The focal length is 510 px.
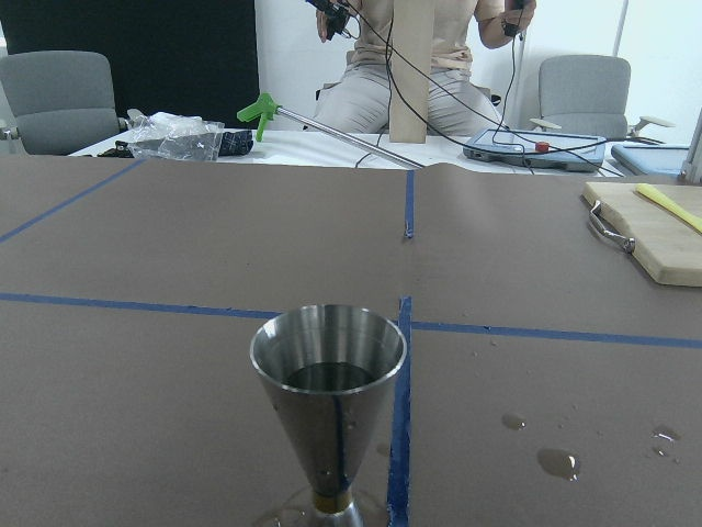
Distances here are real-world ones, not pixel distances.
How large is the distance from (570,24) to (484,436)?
2.551 metres

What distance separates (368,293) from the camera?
41.6 cm

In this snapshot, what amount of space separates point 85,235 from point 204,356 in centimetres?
26.3

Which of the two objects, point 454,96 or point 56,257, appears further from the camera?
point 454,96

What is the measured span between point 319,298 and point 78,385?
178 millimetres

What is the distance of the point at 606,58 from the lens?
7.441 ft

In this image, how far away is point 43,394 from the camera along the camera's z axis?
12.04 inches

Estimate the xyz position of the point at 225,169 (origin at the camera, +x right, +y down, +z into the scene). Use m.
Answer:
(-0.179, -0.138, 0.726)

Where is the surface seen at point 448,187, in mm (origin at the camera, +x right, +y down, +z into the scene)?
(125, -102, 659)

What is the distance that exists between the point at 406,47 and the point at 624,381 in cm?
107.8

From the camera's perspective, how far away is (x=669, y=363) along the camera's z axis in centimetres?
33.5

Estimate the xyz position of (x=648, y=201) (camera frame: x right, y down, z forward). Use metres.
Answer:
(0.330, -0.072, 0.565)

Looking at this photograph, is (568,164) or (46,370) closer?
(46,370)

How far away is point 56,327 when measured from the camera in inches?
14.57

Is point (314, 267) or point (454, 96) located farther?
point (454, 96)

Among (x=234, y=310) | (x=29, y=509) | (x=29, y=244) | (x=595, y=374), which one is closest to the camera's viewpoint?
(x=29, y=509)

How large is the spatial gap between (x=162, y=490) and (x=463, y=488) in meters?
0.145

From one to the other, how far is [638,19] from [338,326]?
107.83 inches

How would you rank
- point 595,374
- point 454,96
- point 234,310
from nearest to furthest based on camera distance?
point 595,374 < point 234,310 < point 454,96

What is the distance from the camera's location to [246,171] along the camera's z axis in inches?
28.39

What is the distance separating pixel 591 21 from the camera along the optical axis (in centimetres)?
231.5

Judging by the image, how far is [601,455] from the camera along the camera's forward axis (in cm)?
26.6

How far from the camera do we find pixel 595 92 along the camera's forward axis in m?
2.315
